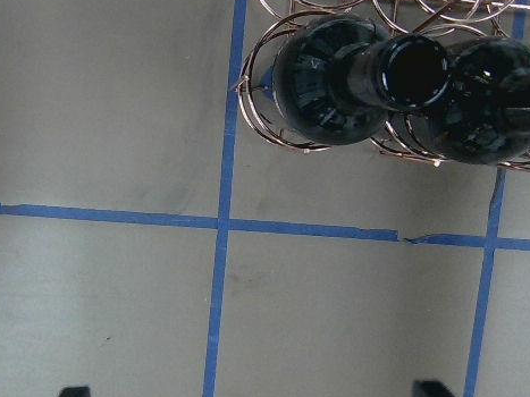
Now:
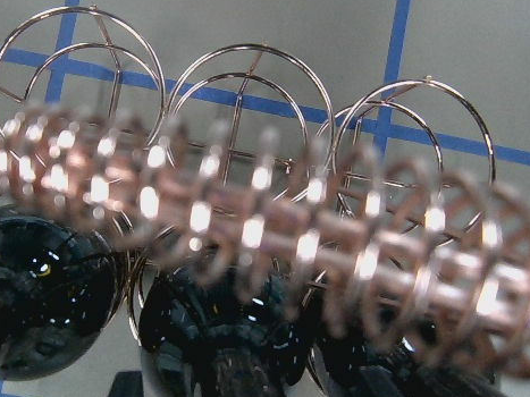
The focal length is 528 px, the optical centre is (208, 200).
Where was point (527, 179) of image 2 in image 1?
out of view
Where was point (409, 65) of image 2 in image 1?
out of view
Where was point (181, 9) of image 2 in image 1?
out of view
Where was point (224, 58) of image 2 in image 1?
out of view
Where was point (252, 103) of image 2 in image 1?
out of view
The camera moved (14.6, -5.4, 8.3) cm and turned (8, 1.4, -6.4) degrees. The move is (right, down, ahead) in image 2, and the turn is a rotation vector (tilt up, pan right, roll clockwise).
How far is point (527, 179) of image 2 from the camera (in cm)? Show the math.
Match in image 1: out of view, so can't triangulate
Depth by eye: about 39.0 cm
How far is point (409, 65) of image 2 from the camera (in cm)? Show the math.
Match in image 1: out of view, so can't triangulate
Depth by eye: about 38.7 cm
